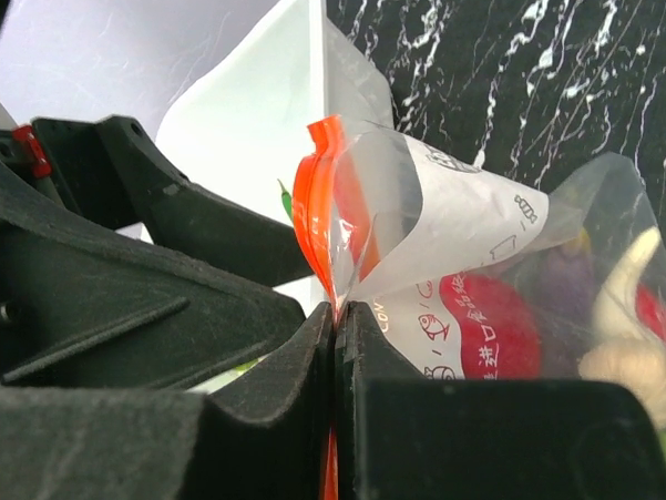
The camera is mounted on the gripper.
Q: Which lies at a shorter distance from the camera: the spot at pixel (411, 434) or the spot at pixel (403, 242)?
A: spot at pixel (411, 434)
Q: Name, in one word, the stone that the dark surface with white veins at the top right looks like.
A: Marble
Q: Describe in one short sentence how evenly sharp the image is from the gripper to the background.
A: The image is fairly clear overall, though some parts look a little soft.
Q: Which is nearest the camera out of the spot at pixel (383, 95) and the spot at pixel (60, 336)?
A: spot at pixel (60, 336)
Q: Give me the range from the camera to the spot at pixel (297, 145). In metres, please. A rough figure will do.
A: 0.67
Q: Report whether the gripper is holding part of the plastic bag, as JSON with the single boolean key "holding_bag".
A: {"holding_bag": true}
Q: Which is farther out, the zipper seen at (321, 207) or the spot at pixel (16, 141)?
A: spot at pixel (16, 141)
